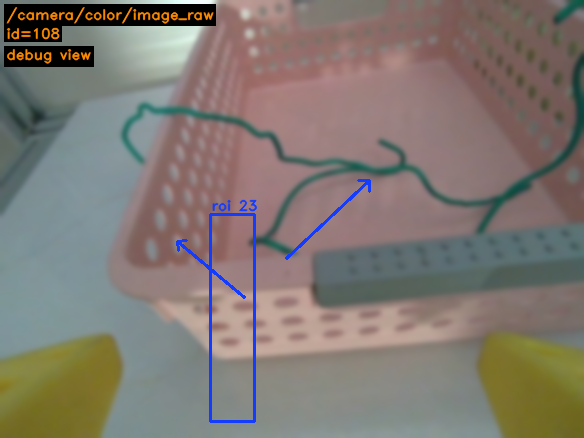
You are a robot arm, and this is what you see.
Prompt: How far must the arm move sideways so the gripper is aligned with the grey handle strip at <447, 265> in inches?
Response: right by 1.5 inches

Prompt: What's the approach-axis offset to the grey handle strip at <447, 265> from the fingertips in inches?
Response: about 0.4 inches

